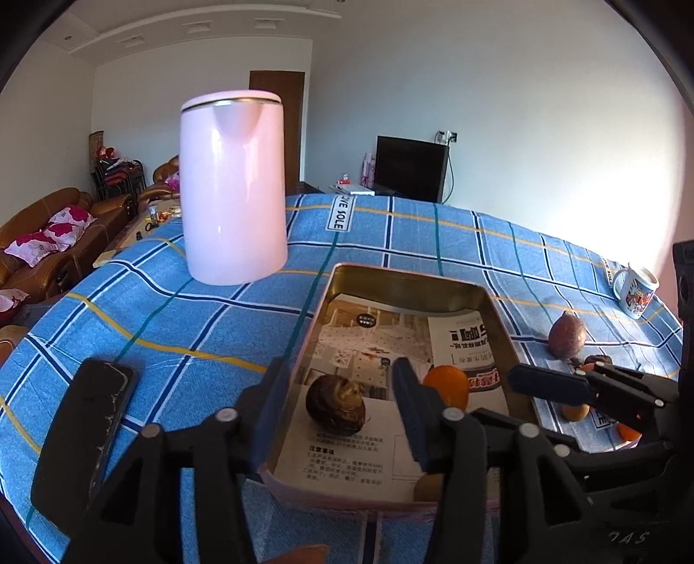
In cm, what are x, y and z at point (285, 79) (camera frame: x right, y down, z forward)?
(-84.0, -338.2, 303.0)

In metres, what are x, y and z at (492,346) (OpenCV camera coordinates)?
(0.131, 0.042, 0.198)

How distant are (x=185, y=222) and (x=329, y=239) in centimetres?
20.5

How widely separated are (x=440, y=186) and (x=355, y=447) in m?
1.647

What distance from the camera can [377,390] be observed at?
18.2 centimetres

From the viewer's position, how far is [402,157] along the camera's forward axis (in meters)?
1.689

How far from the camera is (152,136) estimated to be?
2.550 metres

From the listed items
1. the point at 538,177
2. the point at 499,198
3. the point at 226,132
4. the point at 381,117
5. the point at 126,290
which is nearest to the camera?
the point at 226,132

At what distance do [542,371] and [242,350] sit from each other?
21.2cm

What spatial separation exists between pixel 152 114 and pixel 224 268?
13.584 feet

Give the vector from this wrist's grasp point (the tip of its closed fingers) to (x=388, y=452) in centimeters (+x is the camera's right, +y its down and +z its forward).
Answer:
(3.0, 6.1, 1.1)

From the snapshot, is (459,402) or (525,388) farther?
(459,402)

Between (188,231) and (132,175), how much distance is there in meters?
3.729

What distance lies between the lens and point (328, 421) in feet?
0.448

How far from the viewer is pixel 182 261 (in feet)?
1.006

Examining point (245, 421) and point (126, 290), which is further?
point (126, 290)

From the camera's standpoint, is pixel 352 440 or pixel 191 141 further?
pixel 191 141

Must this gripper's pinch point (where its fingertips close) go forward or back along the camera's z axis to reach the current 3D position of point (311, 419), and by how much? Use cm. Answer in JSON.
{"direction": "forward", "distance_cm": 2.8}

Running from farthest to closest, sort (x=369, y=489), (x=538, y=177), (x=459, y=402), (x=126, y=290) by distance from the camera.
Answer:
(x=538, y=177), (x=126, y=290), (x=459, y=402), (x=369, y=489)

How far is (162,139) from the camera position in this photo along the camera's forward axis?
8.729 ft

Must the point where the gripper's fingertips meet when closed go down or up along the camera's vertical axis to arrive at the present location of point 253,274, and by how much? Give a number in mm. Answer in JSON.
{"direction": "up", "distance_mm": 60}

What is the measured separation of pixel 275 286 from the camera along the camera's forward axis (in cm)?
29.1

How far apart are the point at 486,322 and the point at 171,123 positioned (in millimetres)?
4273

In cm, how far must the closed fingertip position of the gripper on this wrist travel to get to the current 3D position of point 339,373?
6.7

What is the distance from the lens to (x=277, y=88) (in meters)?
3.088

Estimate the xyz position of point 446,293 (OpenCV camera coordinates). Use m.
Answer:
(0.104, -0.003, 0.243)

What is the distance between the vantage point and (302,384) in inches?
7.12
